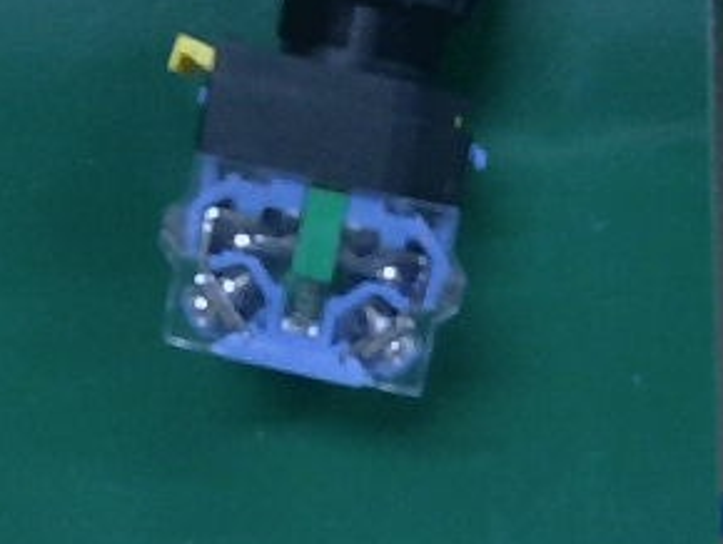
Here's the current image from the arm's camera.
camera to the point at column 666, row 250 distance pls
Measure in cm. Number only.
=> 16.4
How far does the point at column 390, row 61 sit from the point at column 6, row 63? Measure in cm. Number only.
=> 5.5
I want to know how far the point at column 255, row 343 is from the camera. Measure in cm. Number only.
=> 14.5
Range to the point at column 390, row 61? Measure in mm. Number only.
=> 141
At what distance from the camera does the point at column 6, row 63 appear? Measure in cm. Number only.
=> 16.0
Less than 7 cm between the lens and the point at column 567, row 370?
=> No
